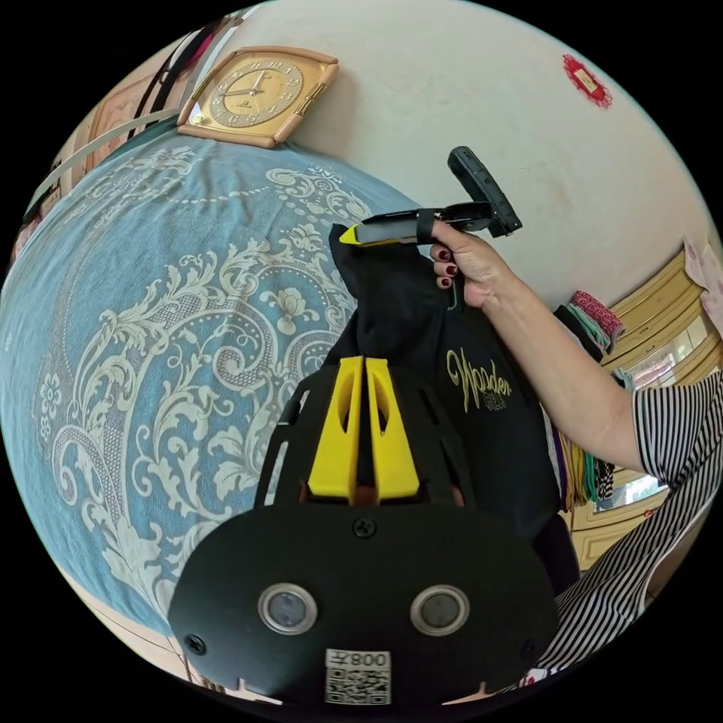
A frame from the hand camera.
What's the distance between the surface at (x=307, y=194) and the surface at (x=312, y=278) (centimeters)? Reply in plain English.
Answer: It comes to 26.7 centimeters.
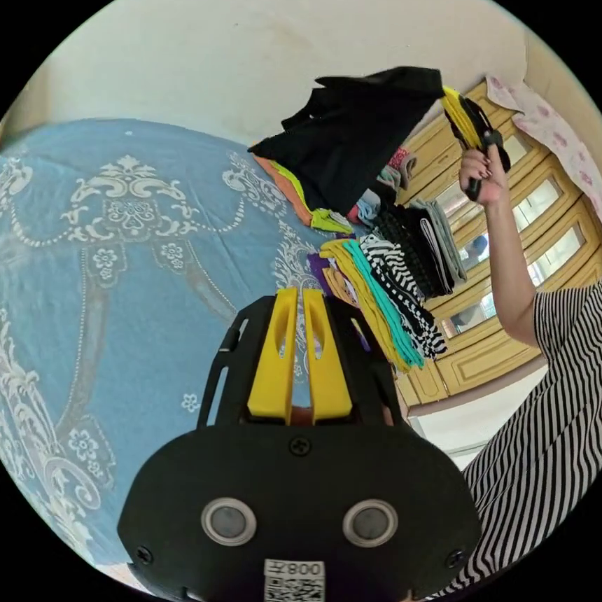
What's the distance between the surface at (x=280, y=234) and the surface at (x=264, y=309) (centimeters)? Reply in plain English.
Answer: It comes to 48.7 centimeters.
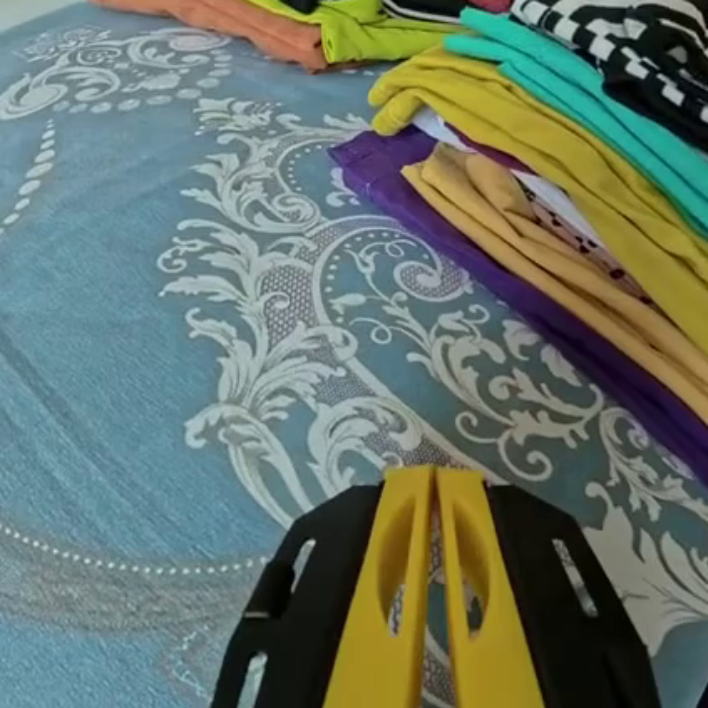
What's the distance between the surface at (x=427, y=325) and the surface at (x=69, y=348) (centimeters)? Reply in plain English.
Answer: It comes to 18.7 centimeters.
